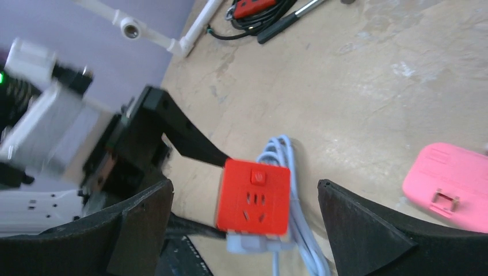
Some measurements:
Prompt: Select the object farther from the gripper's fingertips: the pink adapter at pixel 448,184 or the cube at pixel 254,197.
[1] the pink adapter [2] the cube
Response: 1

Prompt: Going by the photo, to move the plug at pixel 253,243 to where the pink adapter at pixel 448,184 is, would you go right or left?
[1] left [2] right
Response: 2

